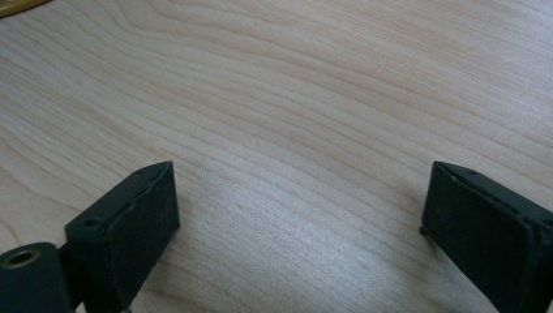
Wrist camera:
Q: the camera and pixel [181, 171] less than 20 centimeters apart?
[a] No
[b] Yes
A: b
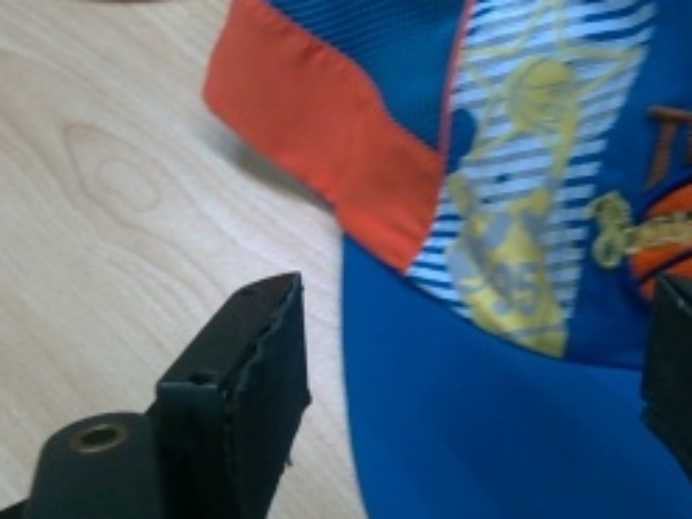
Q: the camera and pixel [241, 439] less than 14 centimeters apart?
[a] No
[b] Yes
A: b
